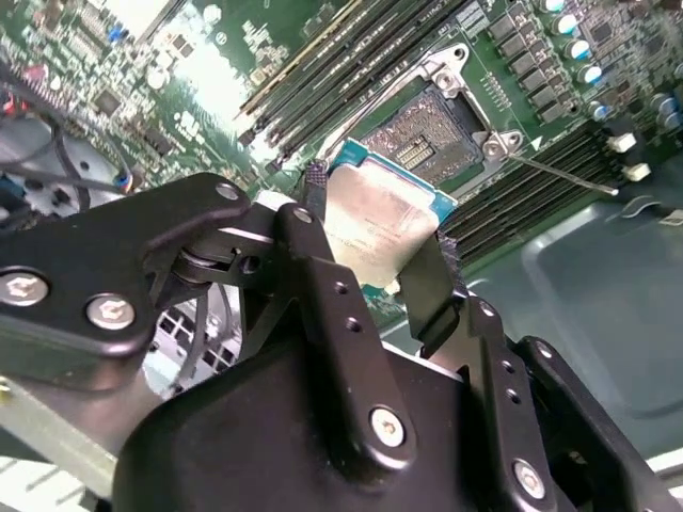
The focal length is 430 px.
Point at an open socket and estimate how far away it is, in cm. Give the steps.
Pixel: (427, 132)
Endpoints: (395, 112), (463, 172)
Size in the image = sqrt((463 - 395)**2 + (172 - 112)**2) = 91 px
True size ~ 5.2 cm
Depth = focal length * true size / size in the image = 430 * 5.2 / 91 = 24.6 cm
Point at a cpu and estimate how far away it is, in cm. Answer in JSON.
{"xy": [376, 228], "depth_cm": 15.1}
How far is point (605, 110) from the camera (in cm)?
21.6
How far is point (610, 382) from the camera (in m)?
0.173
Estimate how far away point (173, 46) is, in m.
0.216
